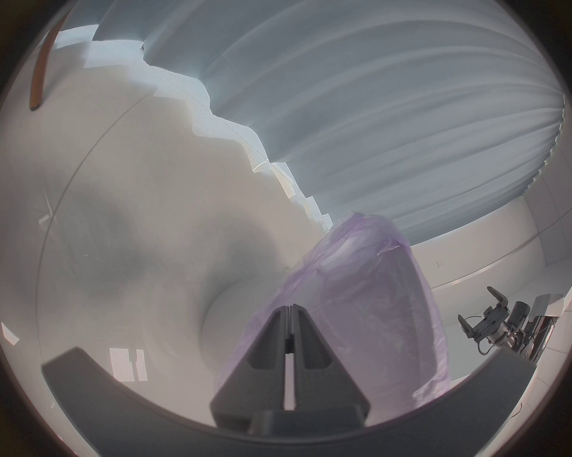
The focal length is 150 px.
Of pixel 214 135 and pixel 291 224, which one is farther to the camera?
pixel 291 224

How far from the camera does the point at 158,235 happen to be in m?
0.170

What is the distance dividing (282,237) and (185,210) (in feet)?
0.923

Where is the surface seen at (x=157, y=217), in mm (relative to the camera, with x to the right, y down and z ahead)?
(-178, -17, 174)

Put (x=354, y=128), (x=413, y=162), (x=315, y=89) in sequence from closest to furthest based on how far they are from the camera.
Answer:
(x=315, y=89) < (x=354, y=128) < (x=413, y=162)

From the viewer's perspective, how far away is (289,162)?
53.4 centimetres

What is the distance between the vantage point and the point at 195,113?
27.9 cm

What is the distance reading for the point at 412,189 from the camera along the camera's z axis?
0.646m

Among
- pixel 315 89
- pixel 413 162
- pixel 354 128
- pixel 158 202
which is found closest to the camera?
pixel 158 202

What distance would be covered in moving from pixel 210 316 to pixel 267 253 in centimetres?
19.8

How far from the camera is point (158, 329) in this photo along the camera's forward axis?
0.130m

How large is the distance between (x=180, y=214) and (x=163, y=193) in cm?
4.0

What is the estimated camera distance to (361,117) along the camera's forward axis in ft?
1.088

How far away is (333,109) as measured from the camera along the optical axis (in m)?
0.317

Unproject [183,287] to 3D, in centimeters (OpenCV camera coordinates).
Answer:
(-14.0, 7.8, 17.8)

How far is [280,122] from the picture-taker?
36.7 centimetres

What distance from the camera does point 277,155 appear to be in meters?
0.436

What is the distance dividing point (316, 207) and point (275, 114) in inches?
17.23

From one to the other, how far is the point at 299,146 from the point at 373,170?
1.148 feet

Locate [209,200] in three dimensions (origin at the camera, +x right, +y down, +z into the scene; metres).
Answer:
(-0.142, -0.054, 0.265)

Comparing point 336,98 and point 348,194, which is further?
point 348,194

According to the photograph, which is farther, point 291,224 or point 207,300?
point 291,224

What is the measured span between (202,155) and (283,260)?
31.9 centimetres
